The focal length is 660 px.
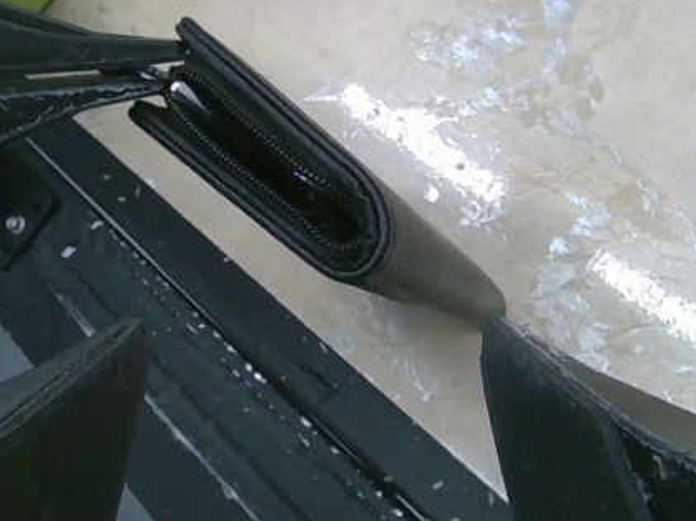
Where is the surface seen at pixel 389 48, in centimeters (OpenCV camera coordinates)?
(2.6, -13.5, 41.6)

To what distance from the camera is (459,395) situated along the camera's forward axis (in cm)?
35.9

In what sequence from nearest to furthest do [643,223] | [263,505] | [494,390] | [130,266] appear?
[494,390], [643,223], [263,505], [130,266]

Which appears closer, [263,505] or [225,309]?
[263,505]

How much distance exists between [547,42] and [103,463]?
0.350 metres

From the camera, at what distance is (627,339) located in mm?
337

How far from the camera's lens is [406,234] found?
7.28 inches

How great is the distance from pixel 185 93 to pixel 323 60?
0.863ft

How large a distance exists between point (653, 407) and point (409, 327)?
0.282 metres

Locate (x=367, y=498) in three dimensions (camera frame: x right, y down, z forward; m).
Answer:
(0.011, 0.132, 0.363)

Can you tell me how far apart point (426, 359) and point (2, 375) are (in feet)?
1.008

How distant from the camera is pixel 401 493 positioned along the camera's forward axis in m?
0.360

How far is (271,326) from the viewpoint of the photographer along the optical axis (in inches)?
15.94

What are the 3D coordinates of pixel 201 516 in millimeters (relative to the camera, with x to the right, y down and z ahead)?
(-87, 152, 385)

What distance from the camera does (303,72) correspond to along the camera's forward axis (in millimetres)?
434

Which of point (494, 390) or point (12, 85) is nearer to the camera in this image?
point (494, 390)

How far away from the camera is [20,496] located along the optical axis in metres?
0.085

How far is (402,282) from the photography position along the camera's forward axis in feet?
0.631

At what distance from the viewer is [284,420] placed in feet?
1.268

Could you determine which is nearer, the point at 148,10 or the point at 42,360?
the point at 42,360

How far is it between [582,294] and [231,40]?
11.47 inches

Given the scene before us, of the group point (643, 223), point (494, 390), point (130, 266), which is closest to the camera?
point (494, 390)

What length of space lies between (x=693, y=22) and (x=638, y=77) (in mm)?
40
